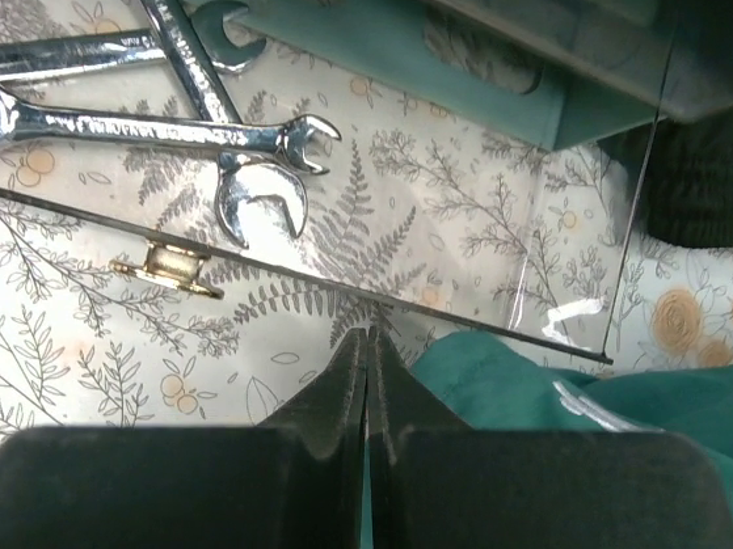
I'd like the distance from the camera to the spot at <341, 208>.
Maybe 242 mm.
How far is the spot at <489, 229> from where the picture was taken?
The spot at <489, 229> sits about 265 mm away.
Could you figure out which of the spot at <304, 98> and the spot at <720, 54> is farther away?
The spot at <304, 98>.
